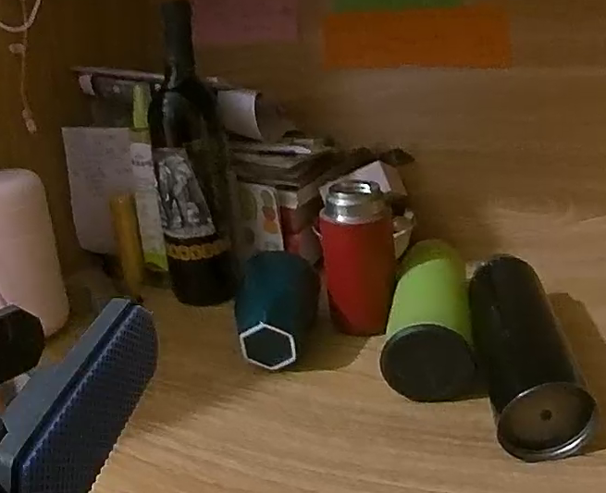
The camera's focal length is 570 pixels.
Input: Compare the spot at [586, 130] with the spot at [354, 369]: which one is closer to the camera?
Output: The spot at [354, 369]
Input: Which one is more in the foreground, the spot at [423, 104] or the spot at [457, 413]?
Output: The spot at [457, 413]
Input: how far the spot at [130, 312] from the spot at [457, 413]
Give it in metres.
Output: 0.320 m
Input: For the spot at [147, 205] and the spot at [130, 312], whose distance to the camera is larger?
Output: The spot at [147, 205]
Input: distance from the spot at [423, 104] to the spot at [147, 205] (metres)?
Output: 0.313 m
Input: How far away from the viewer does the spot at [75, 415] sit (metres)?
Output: 0.087 m
